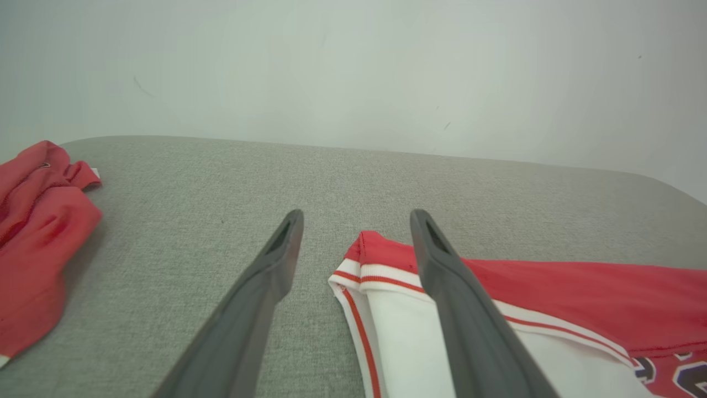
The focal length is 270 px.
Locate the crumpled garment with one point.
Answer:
(33, 232)

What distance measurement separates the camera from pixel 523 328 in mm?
155

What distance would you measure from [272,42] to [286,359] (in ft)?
1.478

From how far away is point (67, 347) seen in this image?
0.126m

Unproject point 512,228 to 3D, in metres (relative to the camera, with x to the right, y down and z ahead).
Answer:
(0.150, 0.035, 0.247)

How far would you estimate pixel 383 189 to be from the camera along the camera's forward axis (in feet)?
0.911

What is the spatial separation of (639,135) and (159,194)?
0.921 meters

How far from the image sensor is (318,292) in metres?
0.168

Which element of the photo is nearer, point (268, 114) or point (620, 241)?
point (620, 241)

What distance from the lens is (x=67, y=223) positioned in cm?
15.7

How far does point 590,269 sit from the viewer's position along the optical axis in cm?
20.4

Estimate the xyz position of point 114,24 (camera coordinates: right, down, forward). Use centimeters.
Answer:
(-36.4, -25.6, 39.5)

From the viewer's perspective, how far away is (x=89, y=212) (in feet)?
0.555

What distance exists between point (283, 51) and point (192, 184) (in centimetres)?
29.5

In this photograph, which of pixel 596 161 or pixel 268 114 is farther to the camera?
pixel 596 161

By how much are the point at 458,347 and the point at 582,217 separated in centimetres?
31.5

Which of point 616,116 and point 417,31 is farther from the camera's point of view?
point 616,116

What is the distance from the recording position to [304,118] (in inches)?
19.72
